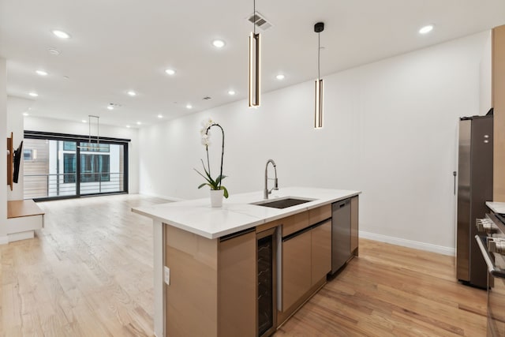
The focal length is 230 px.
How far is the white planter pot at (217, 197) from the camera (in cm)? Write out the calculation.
Edge pixels: (217, 189), (217, 207)
Physical size: about 15.2 cm
Size in the image = 207 - 189 = 18 px
Depth = focal length * physical size / size in the image = 230 * 15.2 / 18 = 194.2 cm
